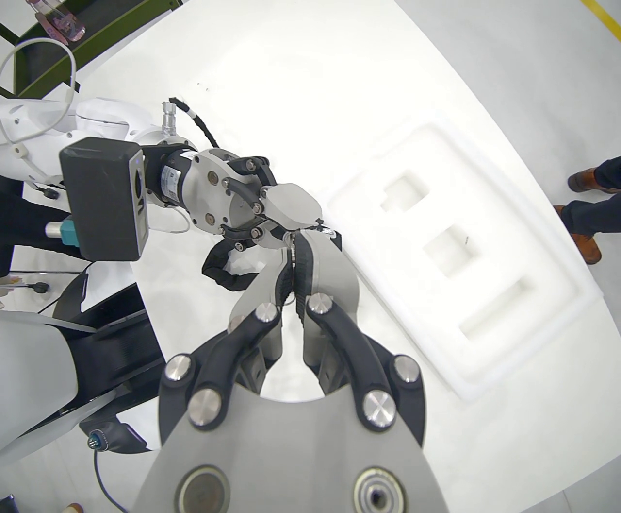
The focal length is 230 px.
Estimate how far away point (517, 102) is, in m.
0.86
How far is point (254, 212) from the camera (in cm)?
18.1
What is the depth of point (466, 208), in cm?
26.7
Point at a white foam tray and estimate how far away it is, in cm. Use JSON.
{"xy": [447, 243], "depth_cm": 27.1}
